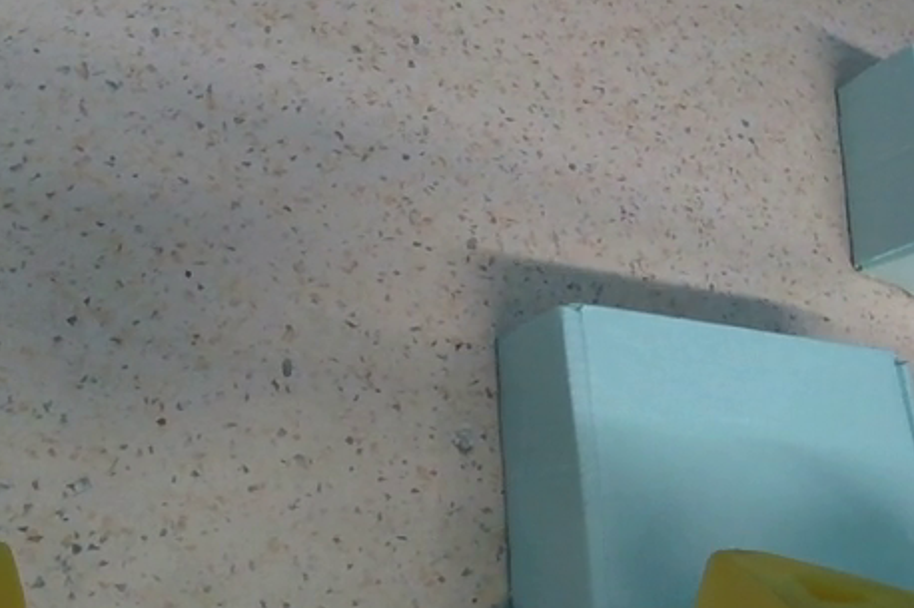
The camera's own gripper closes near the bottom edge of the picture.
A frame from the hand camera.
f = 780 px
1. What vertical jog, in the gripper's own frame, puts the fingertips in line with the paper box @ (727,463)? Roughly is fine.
Down 8 centimetres
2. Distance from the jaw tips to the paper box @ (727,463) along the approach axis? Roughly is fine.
13 centimetres
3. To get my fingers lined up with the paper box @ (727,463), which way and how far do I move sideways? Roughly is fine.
Right 12 centimetres
